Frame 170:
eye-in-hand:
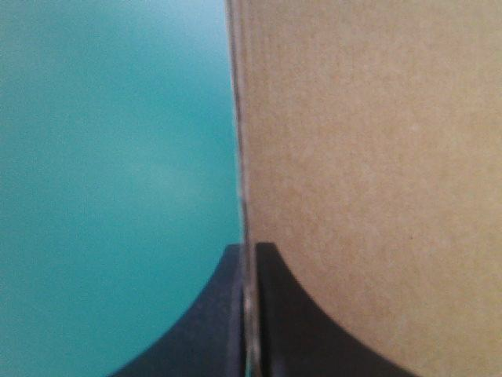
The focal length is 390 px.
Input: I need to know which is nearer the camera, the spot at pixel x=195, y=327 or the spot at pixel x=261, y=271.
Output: The spot at pixel x=195, y=327.
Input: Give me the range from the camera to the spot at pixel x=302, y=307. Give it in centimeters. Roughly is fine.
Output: 8 cm from the camera.
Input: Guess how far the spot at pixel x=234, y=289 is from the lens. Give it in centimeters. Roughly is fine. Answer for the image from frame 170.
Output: Close to 9 cm.
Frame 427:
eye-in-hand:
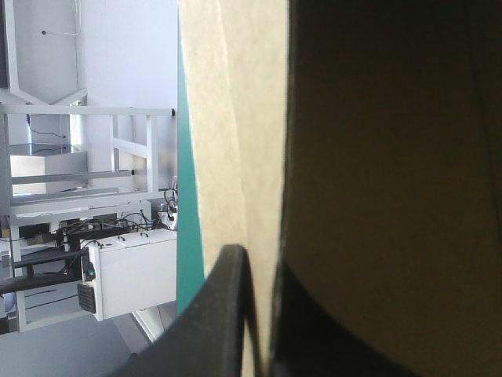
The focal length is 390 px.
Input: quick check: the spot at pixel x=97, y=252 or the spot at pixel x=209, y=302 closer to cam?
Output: It looks like the spot at pixel x=209, y=302 is nearer.
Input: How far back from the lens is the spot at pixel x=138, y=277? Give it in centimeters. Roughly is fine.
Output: Around 225 cm.
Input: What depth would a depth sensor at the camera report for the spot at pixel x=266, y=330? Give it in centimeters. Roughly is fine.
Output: The camera is 8 cm from the spot at pixel x=266, y=330.
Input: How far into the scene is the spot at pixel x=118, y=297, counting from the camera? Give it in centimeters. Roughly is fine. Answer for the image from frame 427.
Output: Somewhere near 219 cm.
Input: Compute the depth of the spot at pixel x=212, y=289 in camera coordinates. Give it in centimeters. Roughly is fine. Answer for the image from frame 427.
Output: I'd say 9 cm.
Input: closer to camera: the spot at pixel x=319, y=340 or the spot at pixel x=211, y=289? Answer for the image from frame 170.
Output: It looks like the spot at pixel x=319, y=340 is nearer.
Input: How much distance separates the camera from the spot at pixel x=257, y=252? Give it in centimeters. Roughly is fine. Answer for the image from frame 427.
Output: Close to 10 cm.
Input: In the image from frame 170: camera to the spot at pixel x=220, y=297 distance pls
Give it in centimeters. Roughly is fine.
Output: Depth: 9 cm.
